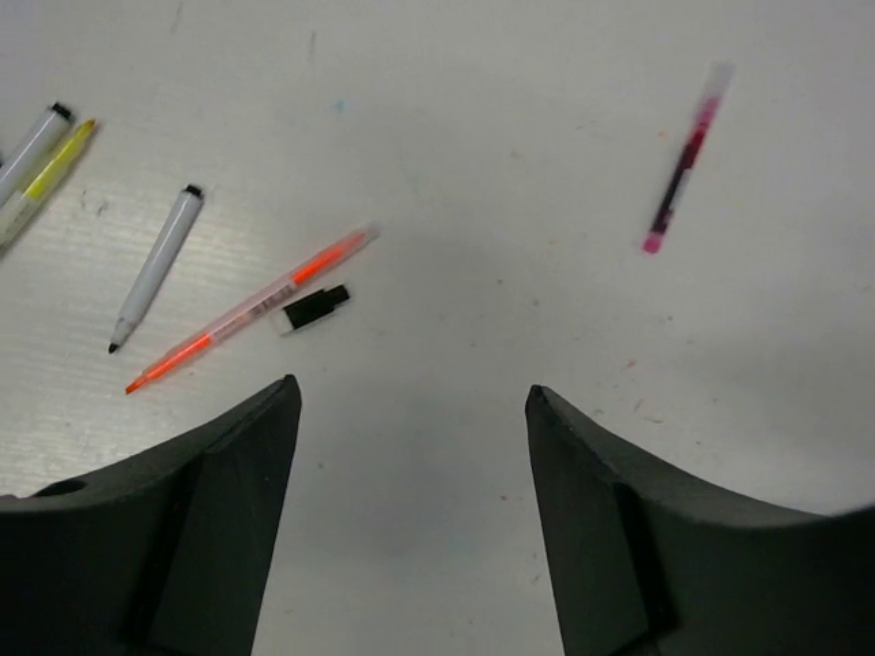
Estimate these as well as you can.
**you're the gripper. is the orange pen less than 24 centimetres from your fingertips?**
Yes.

